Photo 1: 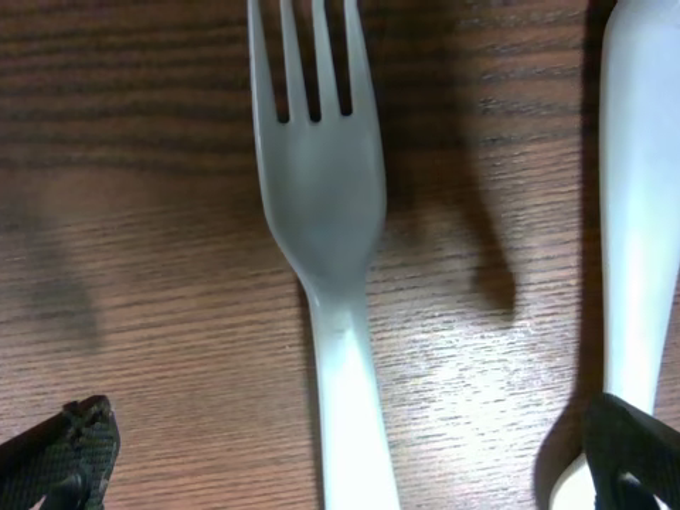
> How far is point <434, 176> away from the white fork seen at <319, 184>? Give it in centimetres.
2.6 centimeters
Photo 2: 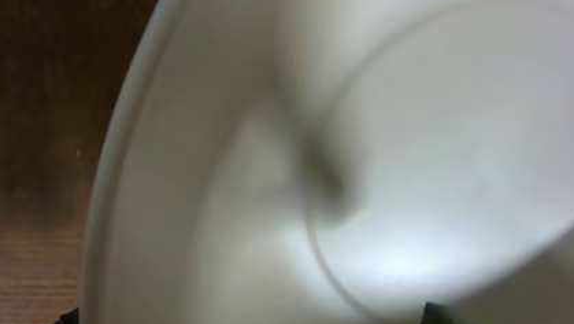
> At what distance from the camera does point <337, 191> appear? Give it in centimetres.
11.4 centimeters
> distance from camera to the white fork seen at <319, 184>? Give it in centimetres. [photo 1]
9.5 centimeters
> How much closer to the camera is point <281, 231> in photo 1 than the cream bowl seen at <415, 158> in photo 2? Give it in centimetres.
2.0 centimeters
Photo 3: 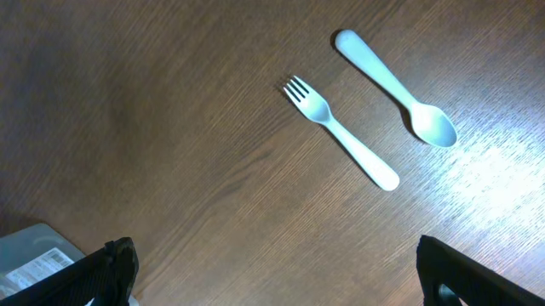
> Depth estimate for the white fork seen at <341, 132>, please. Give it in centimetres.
29.1 centimeters
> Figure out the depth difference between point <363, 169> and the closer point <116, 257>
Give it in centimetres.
21.8 centimeters
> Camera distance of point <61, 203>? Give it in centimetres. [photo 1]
9.8 centimeters
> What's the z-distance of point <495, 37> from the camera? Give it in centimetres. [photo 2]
11.4 centimeters
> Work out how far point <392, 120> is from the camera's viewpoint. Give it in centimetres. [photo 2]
11.4 centimeters
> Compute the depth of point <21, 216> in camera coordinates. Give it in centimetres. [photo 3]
34.4 centimeters
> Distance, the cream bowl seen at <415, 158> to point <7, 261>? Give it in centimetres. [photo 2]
11.2 centimeters
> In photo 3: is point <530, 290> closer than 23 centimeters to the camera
no
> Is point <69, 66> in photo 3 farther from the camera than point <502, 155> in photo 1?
yes
